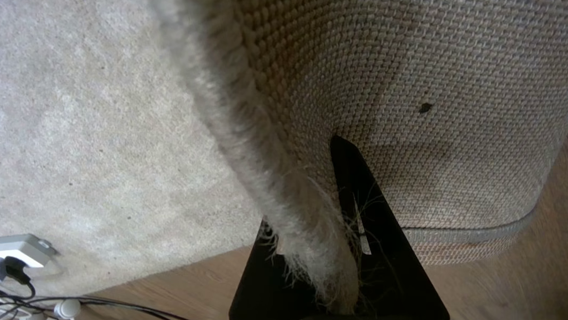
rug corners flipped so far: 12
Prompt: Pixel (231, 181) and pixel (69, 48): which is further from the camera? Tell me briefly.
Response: Comparing pixel (231, 181) with pixel (69, 48), the object at greater depth is pixel (231, 181).

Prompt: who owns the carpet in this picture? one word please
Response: unknown

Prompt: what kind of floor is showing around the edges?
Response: it's a brown floor that looks like wood.

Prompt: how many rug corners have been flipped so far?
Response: 12 corners so far

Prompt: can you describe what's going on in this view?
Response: a black gripper is up against the frayed edge of a beige rug that's been folded or lifted, showing its coarse woven underside. the pale top side of the rug fills the left of the view. there's some wood-look floor along the bottom, with cables and a white plug-in unit in the lower left corner.

